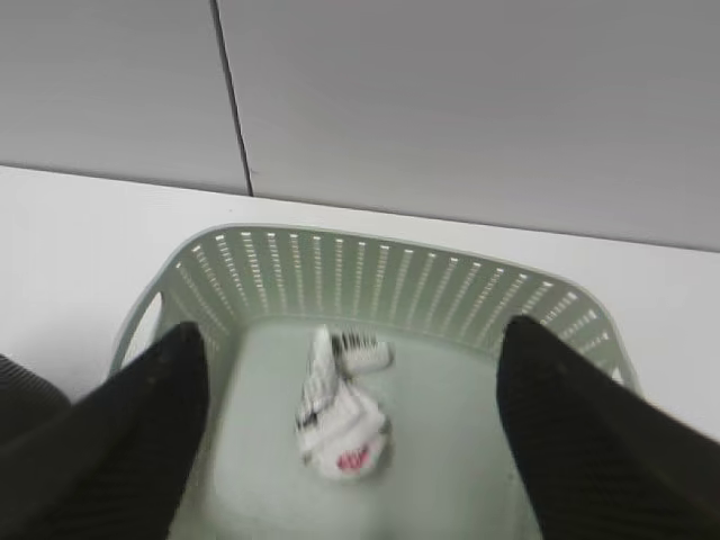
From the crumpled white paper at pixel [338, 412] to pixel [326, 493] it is 3.8 centimetres.
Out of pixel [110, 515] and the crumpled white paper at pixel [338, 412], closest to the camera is pixel [110, 515].
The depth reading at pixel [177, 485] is 10.3 centimetres.
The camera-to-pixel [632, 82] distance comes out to 26.4 centimetres.
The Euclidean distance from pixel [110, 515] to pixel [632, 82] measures 27.4 centimetres.
